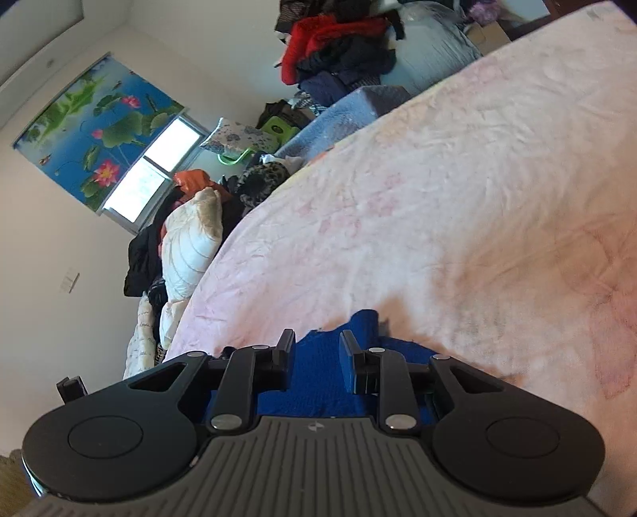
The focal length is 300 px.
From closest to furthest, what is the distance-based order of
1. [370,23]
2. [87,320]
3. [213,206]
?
[213,206] → [370,23] → [87,320]

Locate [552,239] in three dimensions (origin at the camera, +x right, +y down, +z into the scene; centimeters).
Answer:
(13.6, -1.6, 12.8)

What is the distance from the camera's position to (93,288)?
171.0 centimetres

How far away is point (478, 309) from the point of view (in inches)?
5.97

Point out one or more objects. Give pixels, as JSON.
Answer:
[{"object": "garment", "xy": [318, 381]}]

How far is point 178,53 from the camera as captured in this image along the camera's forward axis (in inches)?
82.47

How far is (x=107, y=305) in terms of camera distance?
1763mm

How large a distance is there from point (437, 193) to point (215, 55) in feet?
8.972

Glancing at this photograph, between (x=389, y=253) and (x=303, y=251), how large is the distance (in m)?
0.151

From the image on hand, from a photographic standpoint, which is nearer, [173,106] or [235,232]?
[235,232]

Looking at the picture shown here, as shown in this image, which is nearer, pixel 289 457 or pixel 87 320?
pixel 289 457

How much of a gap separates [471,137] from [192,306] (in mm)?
665

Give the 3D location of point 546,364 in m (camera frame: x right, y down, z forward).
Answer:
(0.111, 0.046, 0.103)

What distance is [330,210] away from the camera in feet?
1.225

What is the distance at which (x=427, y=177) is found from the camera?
250mm

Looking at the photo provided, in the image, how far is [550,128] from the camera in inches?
5.99

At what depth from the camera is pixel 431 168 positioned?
9.89 inches

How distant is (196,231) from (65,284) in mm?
1720
